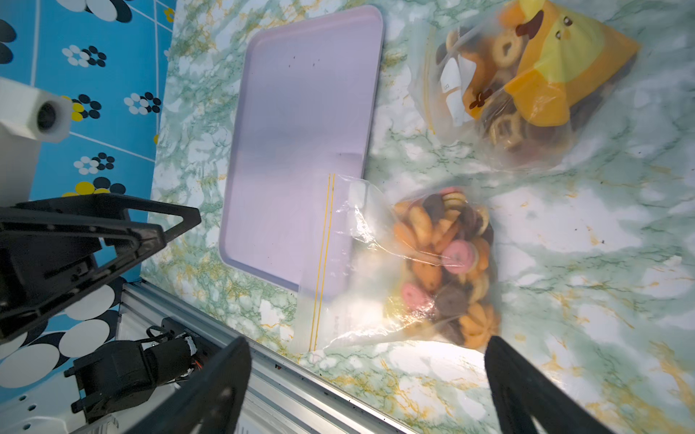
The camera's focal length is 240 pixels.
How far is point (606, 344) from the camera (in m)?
0.209
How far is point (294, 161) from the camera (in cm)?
37.1
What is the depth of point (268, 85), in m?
0.407
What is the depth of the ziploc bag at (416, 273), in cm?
29.8
